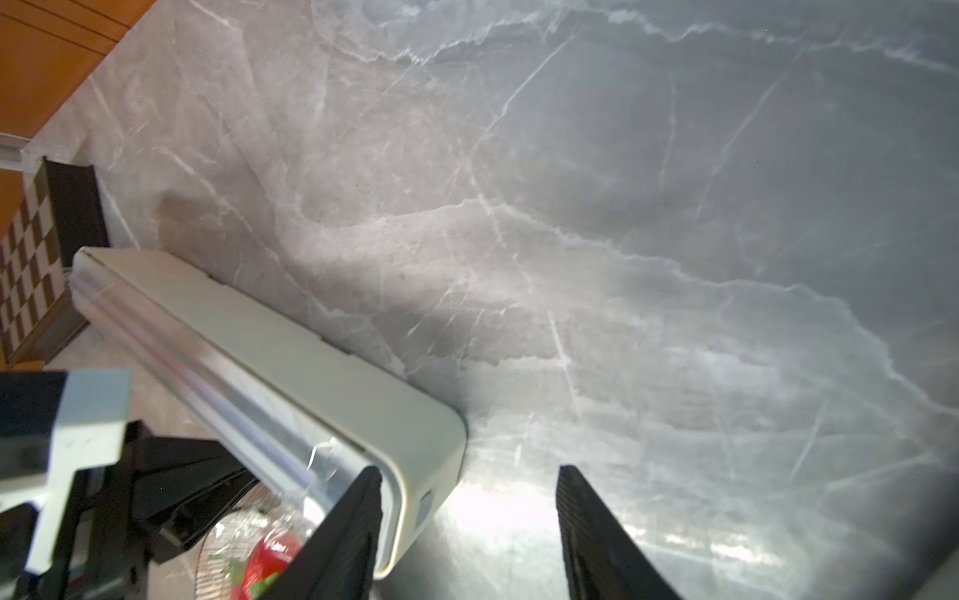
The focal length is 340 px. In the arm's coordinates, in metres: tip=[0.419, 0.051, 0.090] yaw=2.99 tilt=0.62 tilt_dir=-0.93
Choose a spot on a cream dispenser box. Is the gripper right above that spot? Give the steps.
Cream dispenser box: pixel (331, 384)
Where the gripper would land: (545, 396)
Offset right in the image ~ -0.106 m
Offset up in the image ~ 0.001 m
Image right, in the arm's axes = (cos(yaw), sin(yaw)) = (cos(2.99), sin(2.99)) = (-0.989, 0.151)
Image up, in the arm's axes = (-sin(yaw), cos(yaw)) = (-0.151, -0.989)
Move = offset right * image right + offset up * image up = -0.106 * (-0.989, 0.151) + 0.001 * (-0.151, -0.989) = (0.105, -0.017) m
New position = tip + move = (0.419, 0.051) + (0.105, -0.017) = (0.524, 0.034) m
Length of the move = sqrt(0.105**2 + (-0.017)**2) = 0.106 m
Lined up (within 0.02 m)? 0.106 >= 0.02, so no
